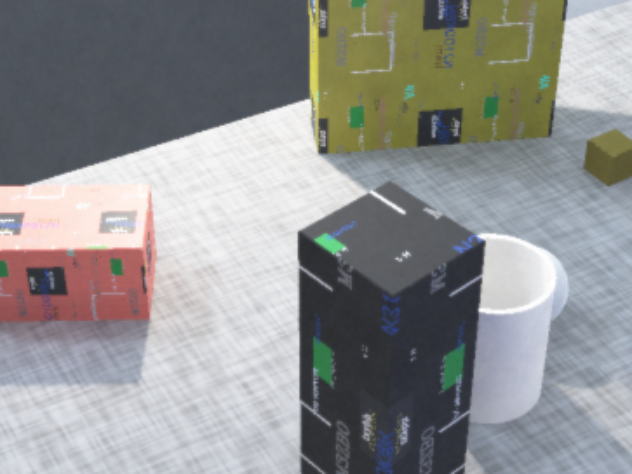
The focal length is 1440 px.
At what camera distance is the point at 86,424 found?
3.069 feet

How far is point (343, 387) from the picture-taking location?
0.814 metres

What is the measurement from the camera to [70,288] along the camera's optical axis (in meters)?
0.995

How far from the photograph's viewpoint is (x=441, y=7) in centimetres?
110.3

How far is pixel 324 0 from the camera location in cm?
108.6

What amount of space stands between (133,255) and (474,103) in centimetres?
33.3

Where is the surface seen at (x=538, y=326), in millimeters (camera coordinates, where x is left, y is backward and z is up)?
(-139, -898, -56)

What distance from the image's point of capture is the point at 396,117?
116.0 cm

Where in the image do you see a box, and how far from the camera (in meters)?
(387, 356), 0.765 meters

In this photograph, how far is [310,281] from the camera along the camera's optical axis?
31.20 inches

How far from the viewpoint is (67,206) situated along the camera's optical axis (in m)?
1.012

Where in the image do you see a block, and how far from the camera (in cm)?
(611, 157), 112.0 cm

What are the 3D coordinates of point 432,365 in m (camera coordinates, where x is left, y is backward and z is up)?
(-0.065, -0.798, -0.071)
